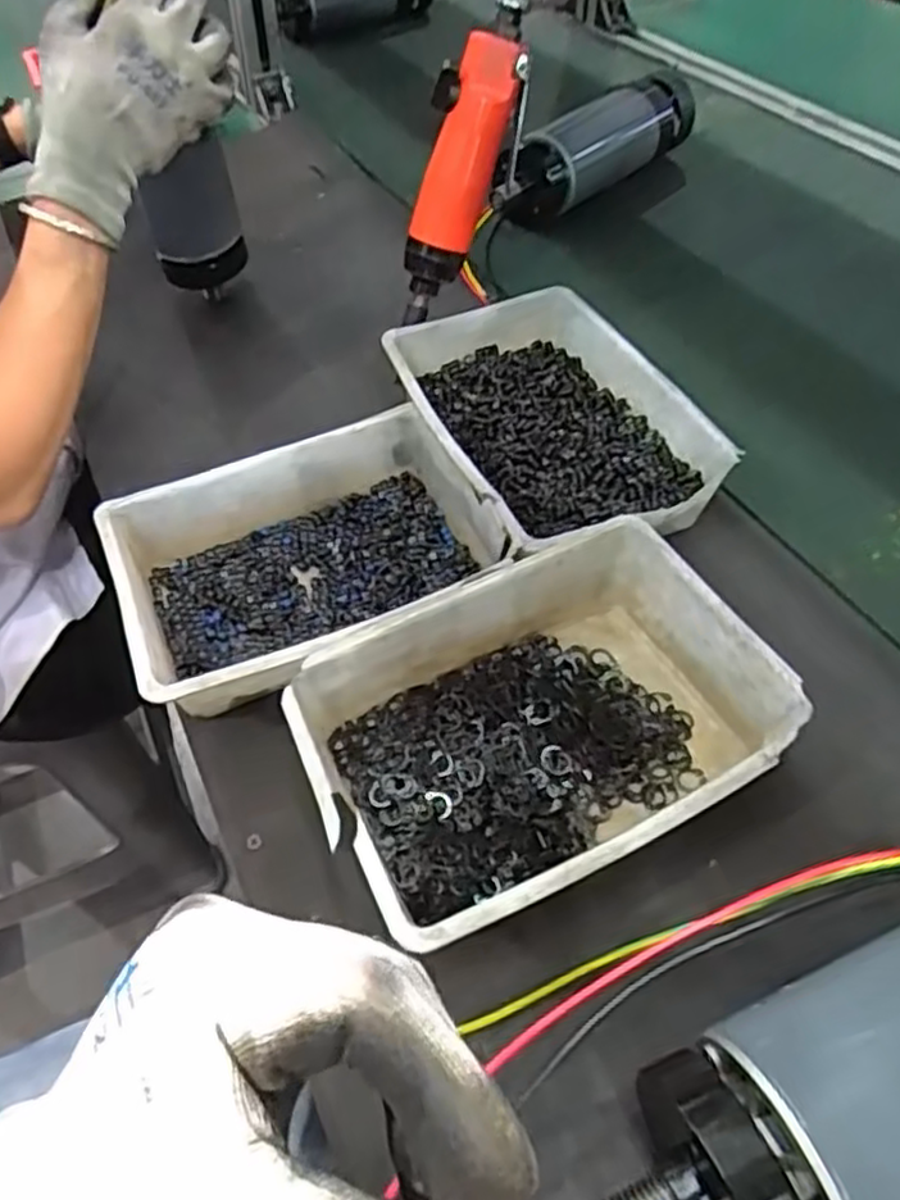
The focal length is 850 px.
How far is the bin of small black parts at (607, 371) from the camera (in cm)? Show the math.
Opposite edges: (498, 301), (664, 534)
Actual span: about 17.9 cm
Apparent span = sqrt((664 - 498)^2 + (534 - 301)^2) = 286 px
Depth = focal length * actual span / apparent span = 850 * 17.9 / 286 = 53.2 cm
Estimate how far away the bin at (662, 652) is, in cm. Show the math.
Opposite edges: (329, 849), (760, 635)
Actual span: about 22.2 cm
Apparent span = sqrt((760 - 329)^2 + (849 - 635)^2) = 481 px
Depth = focal length * actual span / apparent span = 850 * 22.2 / 481 = 39.2 cm
